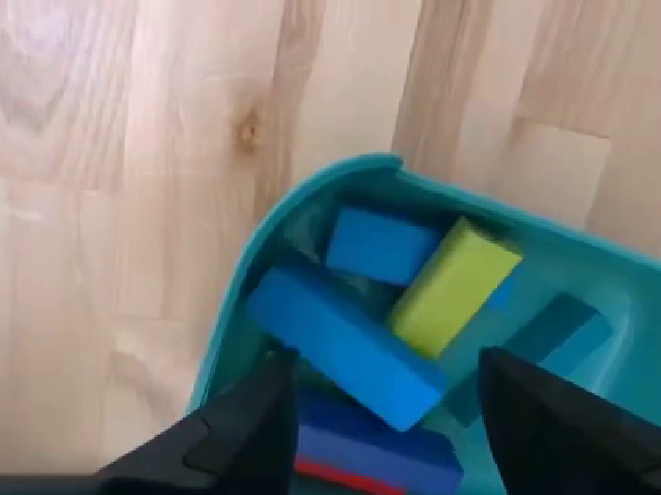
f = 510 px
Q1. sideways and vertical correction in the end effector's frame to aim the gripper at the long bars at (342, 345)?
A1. left by 0.9cm; down by 2.4cm

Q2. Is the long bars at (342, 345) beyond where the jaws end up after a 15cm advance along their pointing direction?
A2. no

